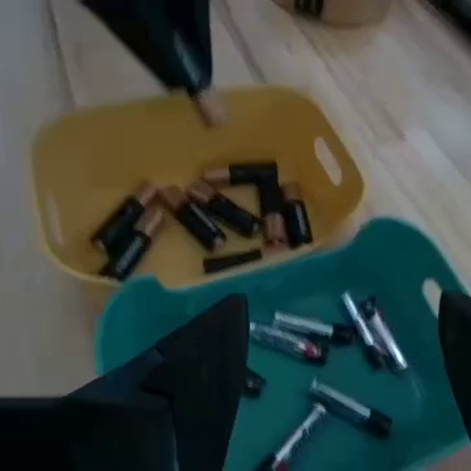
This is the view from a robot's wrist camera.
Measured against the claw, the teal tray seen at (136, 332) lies left.
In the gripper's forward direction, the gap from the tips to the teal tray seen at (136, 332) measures 0.055m.
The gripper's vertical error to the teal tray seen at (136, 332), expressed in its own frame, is 0.043m down.
